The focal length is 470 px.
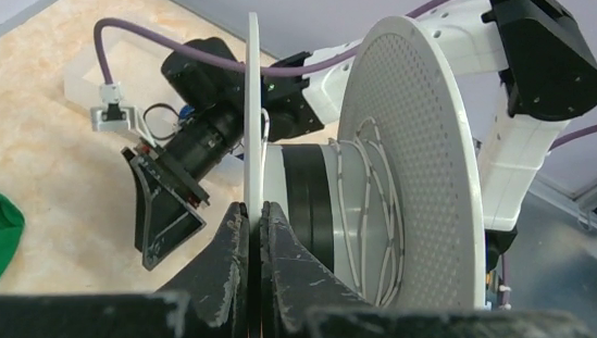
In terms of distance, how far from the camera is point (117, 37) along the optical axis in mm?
746

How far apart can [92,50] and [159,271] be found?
14.06 inches

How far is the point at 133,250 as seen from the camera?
1.847 feet

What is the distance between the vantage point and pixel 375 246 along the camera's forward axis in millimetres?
180

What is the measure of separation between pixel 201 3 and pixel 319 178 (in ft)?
2.768

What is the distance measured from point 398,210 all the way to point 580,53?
0.299m

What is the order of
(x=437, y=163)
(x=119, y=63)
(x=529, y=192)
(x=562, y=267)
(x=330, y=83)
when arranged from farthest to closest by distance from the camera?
(x=529, y=192)
(x=562, y=267)
(x=119, y=63)
(x=330, y=83)
(x=437, y=163)

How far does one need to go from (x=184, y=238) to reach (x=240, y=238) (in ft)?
1.317

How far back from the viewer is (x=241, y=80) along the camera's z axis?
48.5 centimetres

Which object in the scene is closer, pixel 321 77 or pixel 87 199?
pixel 321 77

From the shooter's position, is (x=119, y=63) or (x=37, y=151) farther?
(x=119, y=63)

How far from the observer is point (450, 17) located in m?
0.414

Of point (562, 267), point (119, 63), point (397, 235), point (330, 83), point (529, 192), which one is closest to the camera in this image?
point (397, 235)

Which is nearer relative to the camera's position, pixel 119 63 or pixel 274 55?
pixel 119 63

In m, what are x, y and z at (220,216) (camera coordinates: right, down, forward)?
(-0.108, 0.065, 0.637)

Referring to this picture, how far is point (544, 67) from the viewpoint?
396 mm

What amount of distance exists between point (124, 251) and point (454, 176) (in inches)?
19.52

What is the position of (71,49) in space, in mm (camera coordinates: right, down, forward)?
(-357, -188, 702)

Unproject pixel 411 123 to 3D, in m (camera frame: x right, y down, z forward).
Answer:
(0.040, -0.017, 0.173)

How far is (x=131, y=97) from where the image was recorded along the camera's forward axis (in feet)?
2.271

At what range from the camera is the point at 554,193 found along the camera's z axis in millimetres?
936

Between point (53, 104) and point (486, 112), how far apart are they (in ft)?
2.431

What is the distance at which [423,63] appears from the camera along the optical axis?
16.7 centimetres
